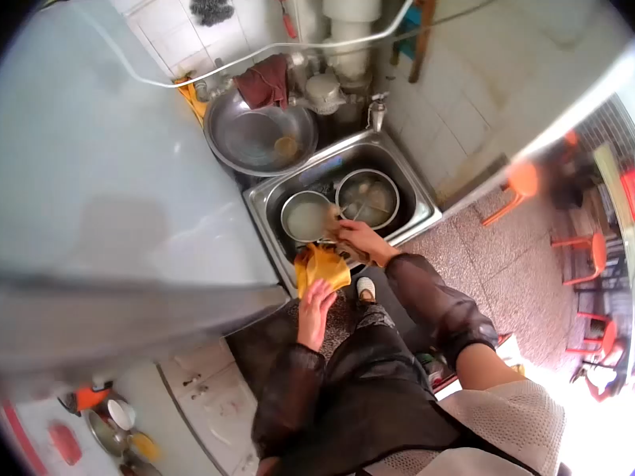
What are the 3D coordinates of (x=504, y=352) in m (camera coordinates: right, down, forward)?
(0.794, 0.486, 0.727)

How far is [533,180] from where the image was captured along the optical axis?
867 millimetres

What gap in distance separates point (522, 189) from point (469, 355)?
1.143 meters

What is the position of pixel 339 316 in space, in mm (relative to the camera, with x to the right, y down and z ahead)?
(120, 435, 1308)

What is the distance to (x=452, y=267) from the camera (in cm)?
128.7

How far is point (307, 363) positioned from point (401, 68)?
2.277 feet

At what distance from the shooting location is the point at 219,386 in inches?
34.97

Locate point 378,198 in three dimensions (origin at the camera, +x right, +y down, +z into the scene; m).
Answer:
(0.204, -0.133, 0.790)

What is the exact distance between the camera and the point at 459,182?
0.509m

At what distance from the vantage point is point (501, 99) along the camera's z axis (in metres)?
0.271

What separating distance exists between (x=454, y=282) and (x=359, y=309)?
1.986 ft

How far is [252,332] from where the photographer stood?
1265mm

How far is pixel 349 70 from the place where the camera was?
50.1 cm

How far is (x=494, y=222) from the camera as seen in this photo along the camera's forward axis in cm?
130.5

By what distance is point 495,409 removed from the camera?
14.0 centimetres

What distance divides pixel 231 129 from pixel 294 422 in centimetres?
80.5
